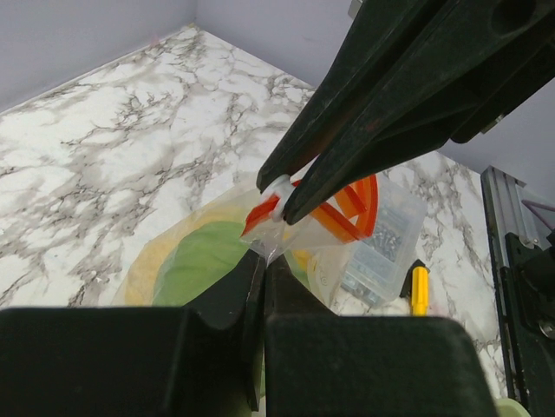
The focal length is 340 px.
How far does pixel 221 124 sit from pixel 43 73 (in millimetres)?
252

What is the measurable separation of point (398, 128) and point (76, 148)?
0.434m

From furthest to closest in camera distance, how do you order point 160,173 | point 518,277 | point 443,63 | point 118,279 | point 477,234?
1. point 477,234
2. point 518,277
3. point 160,173
4. point 118,279
5. point 443,63

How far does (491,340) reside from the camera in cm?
44.2

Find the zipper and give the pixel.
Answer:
(342, 213)

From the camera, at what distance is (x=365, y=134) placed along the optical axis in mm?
98

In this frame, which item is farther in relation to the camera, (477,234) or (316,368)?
(477,234)

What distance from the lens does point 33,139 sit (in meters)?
0.411

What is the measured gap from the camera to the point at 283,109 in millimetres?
639

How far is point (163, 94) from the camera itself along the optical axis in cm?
55.1

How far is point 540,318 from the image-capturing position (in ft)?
1.591

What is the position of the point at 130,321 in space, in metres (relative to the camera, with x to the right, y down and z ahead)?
(-0.014, 0.010, 0.032)

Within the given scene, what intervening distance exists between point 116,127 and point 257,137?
211 millimetres

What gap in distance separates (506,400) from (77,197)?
0.473 metres

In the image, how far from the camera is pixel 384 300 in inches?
15.28

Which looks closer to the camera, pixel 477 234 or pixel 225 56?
pixel 477 234

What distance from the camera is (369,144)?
10.4cm

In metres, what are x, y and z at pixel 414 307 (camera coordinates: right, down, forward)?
(0.168, 0.119, 0.423)
